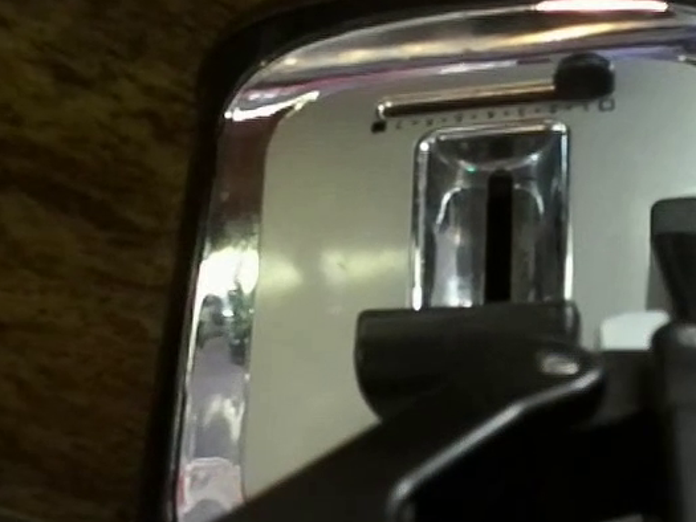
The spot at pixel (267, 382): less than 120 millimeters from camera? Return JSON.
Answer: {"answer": false}
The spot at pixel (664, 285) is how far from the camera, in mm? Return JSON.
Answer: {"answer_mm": 142}
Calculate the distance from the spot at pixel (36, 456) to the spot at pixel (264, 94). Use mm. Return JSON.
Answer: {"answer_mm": 348}
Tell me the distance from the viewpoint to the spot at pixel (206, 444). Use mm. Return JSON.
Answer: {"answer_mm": 191}
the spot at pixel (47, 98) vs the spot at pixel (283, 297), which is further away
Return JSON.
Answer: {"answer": "spot at pixel (47, 98)"}
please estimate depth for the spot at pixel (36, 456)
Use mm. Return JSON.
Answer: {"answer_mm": 524}
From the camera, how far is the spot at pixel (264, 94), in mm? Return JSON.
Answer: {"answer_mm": 232}
